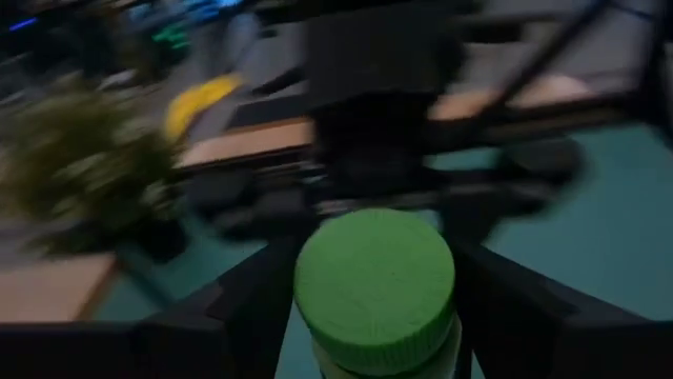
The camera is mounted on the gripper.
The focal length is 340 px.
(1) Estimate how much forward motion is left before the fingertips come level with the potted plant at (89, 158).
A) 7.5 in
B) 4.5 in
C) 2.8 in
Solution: A)
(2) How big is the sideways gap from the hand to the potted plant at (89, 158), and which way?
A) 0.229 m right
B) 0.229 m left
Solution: B)
